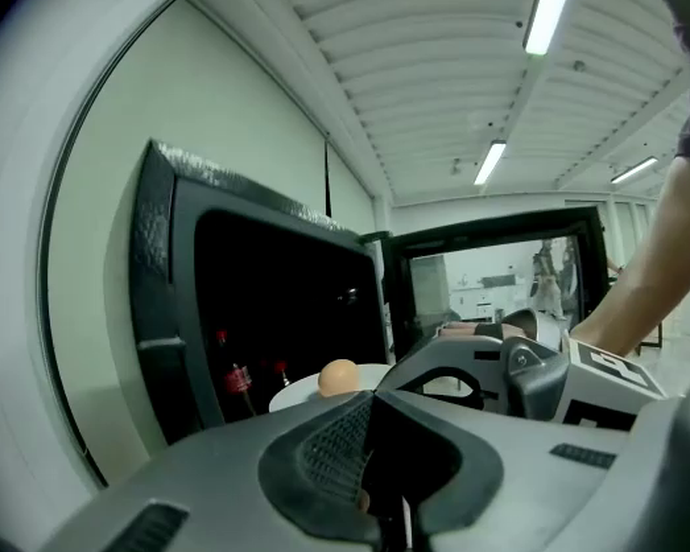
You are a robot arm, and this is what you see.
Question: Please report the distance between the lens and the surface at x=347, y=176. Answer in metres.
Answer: The camera is 2.5 metres from the surface at x=347, y=176.

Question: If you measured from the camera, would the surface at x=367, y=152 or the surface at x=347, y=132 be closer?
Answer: The surface at x=347, y=132, it seems.

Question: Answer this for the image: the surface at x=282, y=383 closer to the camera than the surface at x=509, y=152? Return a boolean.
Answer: True

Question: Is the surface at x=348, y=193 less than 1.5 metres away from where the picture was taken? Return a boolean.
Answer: False

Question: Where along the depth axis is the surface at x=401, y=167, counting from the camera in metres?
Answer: About 3.1 metres from the camera.

